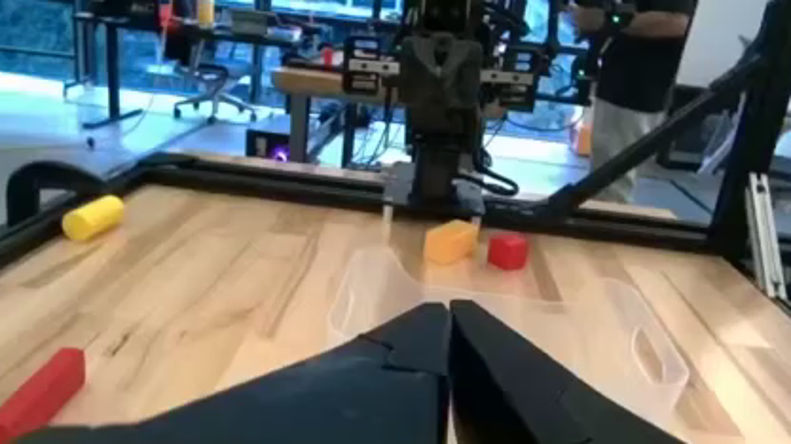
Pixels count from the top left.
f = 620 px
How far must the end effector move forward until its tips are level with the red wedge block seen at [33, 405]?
About 179 mm, forward only.

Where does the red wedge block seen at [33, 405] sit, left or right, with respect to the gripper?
Easy: left.

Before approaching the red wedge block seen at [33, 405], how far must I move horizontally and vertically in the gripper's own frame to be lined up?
Go 202 mm to the left and 150 mm down.

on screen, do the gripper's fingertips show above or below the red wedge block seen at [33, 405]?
In the photo, the gripper's fingertips are above the red wedge block seen at [33, 405].

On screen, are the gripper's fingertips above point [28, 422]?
Yes.

